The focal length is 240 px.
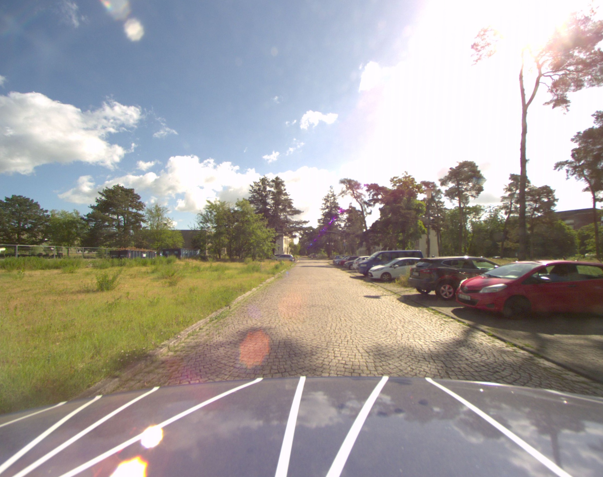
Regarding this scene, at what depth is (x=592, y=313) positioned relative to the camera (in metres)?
5.83

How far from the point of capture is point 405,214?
41.3 m

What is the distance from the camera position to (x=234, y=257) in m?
38.3

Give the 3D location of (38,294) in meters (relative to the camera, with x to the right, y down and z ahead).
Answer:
(-9.72, 2.09, 9.01)

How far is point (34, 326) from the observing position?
5174 millimetres

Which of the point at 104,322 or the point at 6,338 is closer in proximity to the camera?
the point at 6,338

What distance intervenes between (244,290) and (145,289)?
4613 mm

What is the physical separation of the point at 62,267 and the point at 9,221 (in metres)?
70.6

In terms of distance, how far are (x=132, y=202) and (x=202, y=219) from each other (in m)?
43.9

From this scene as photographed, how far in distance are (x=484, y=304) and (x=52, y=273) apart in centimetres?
2319

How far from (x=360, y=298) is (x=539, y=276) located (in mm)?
5446

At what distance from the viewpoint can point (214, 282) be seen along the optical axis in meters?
13.3

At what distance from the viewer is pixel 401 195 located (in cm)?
3973

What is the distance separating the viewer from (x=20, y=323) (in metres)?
5.30

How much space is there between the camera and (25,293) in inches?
355

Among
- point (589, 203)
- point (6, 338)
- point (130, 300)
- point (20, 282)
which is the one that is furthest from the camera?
point (589, 203)

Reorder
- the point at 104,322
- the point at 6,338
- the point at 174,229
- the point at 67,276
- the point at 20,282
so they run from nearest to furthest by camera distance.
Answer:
the point at 6,338, the point at 104,322, the point at 20,282, the point at 67,276, the point at 174,229

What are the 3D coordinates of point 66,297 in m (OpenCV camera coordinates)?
(-8.31, 2.10, 8.61)

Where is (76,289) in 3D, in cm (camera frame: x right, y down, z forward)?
(-948, 215, 1028)

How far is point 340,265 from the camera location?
1251 inches

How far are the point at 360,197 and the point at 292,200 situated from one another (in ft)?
57.9

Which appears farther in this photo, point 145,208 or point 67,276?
point 145,208

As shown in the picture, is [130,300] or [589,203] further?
[589,203]
